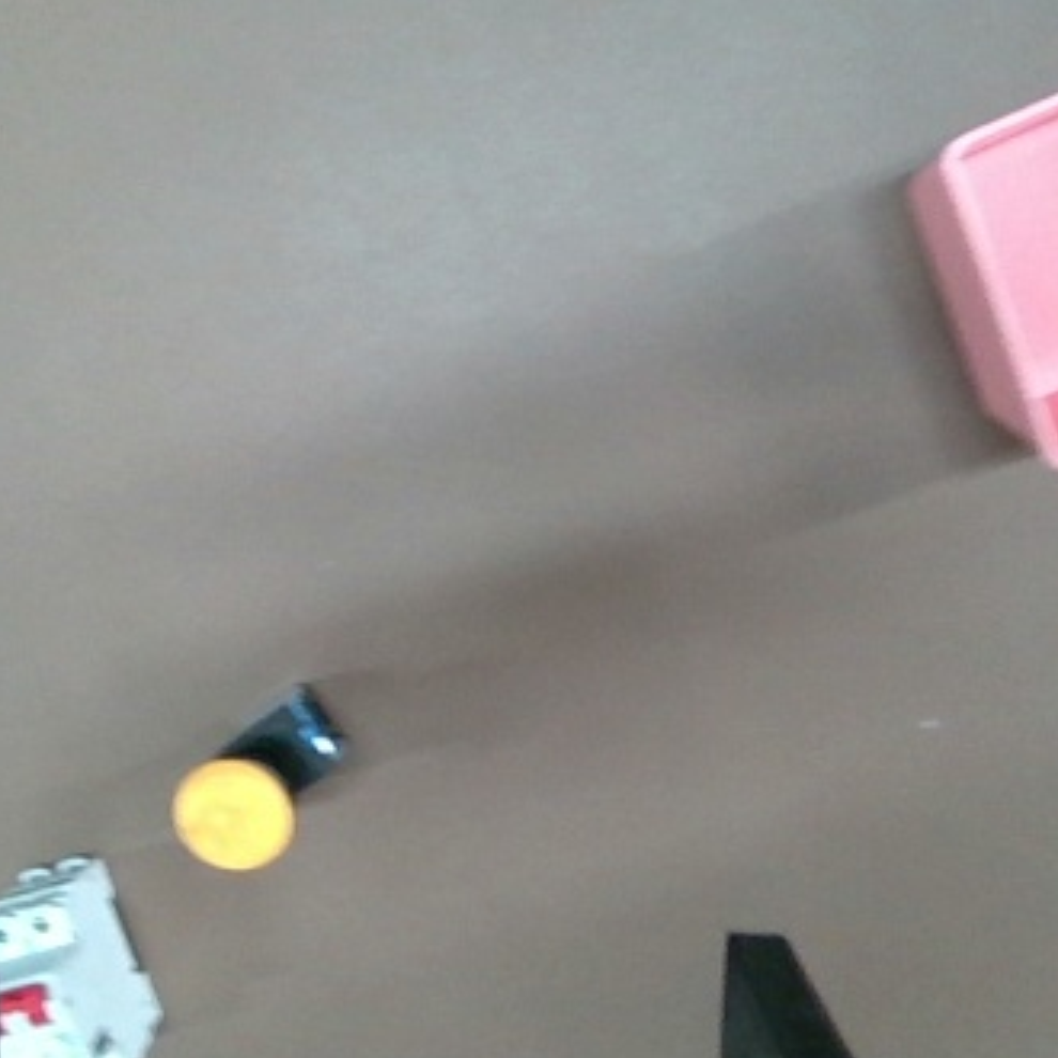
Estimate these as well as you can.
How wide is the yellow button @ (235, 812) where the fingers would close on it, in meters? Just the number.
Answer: 0.041
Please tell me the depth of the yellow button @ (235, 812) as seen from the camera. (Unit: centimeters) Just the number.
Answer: 41.2
